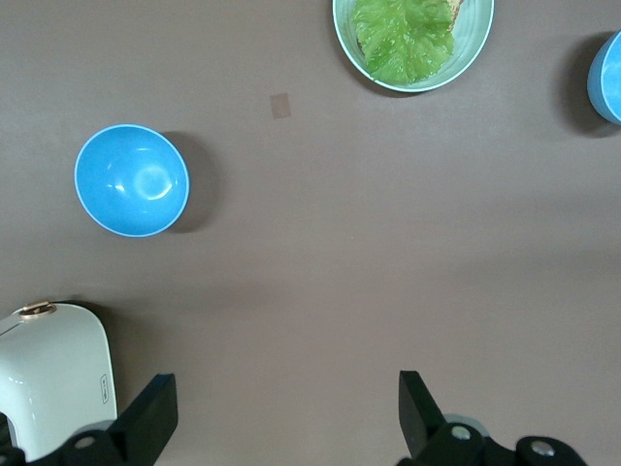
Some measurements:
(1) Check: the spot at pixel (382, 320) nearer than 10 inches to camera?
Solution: No.
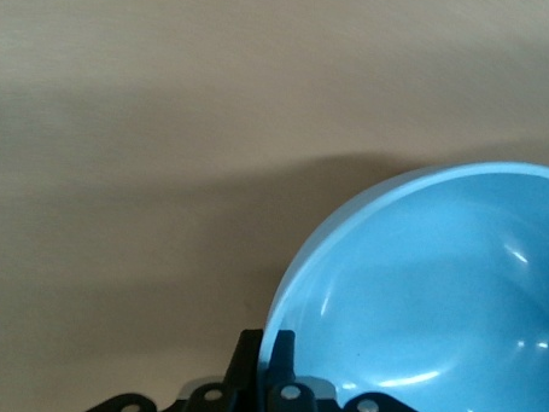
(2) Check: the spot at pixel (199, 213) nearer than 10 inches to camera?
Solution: Yes.
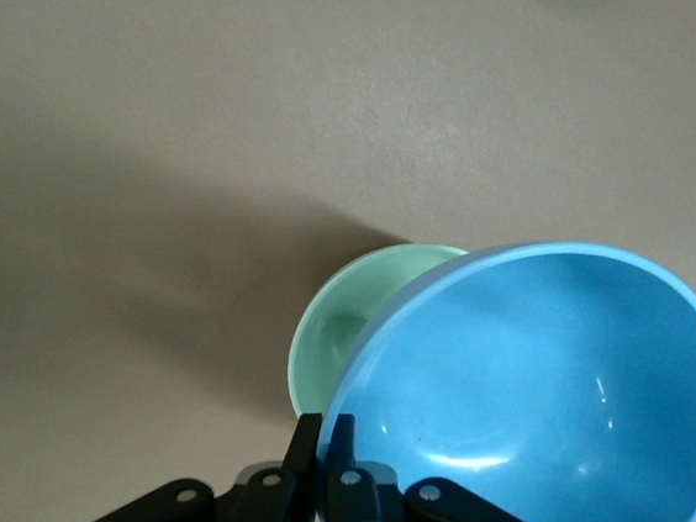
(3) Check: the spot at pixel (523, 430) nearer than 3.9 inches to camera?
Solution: No.
